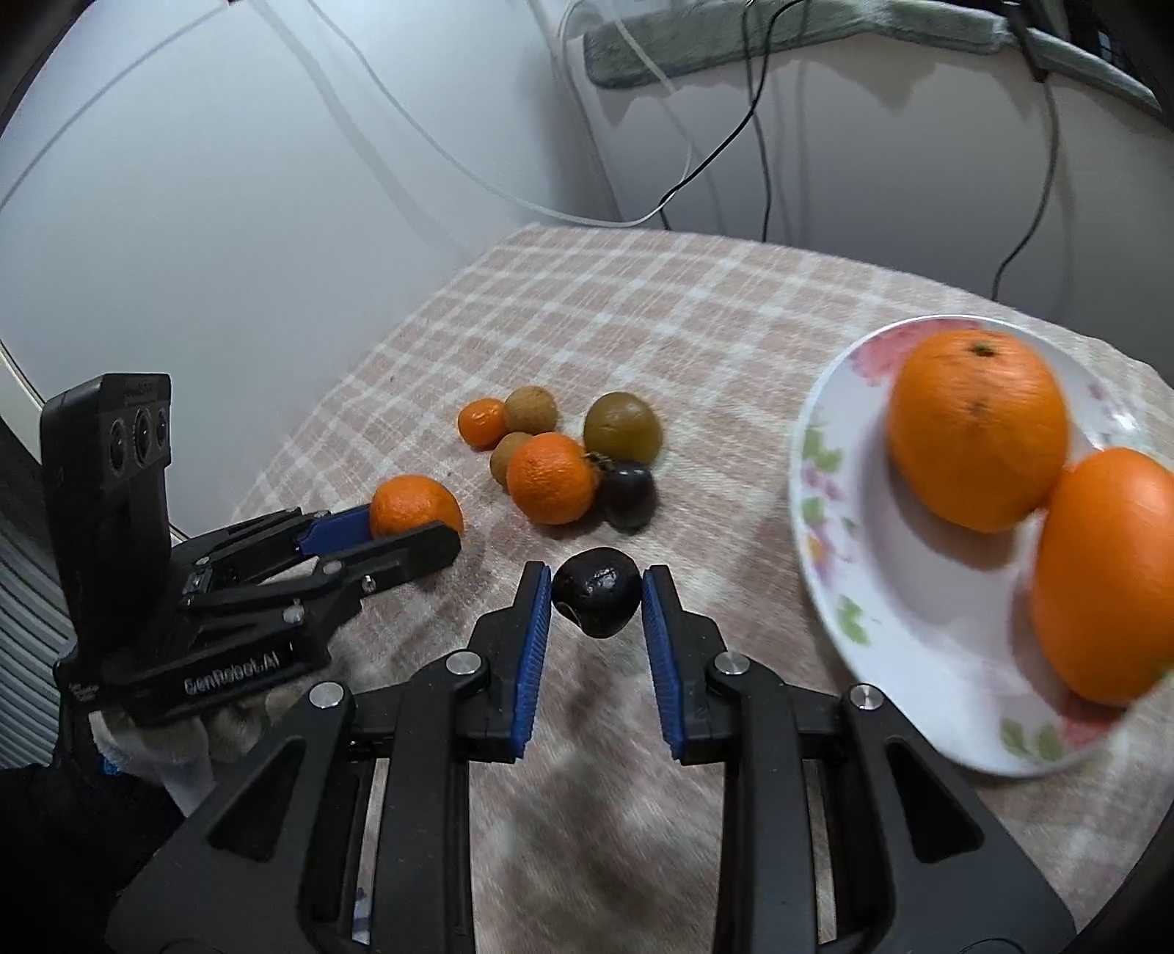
How far should the small dark fruit at [596, 584] move left/right, up/down and forward/back, in the camera's frame, to reach where the floral white plate at [919, 601] is?
A. right: 4.1 inches, down: 0.5 inches and back: 0.1 inches B. left: 4.1 inches, down: 0.5 inches and back: 0.1 inches
=> A
Is the small dark fruit at [596, 584] too wide for the robot's fingers, which open to 0.5 inches?
A. Yes B. No
=> A
